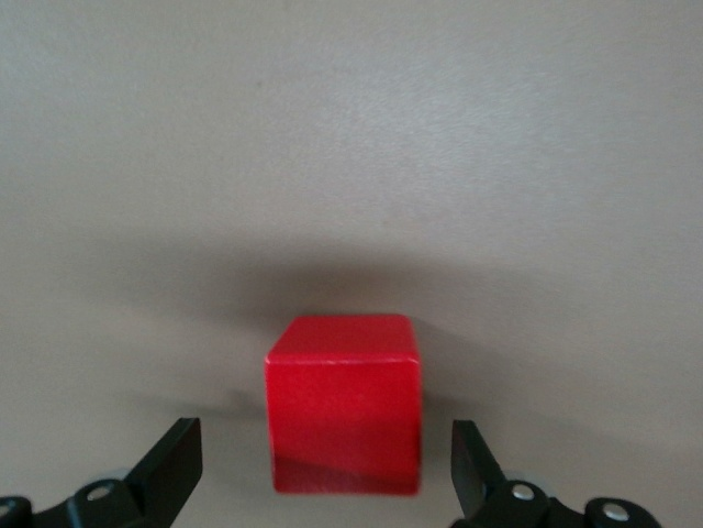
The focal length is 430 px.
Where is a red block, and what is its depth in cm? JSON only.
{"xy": [343, 373], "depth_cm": 13.1}
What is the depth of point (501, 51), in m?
0.159
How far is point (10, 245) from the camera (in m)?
0.181
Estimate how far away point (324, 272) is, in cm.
17.5
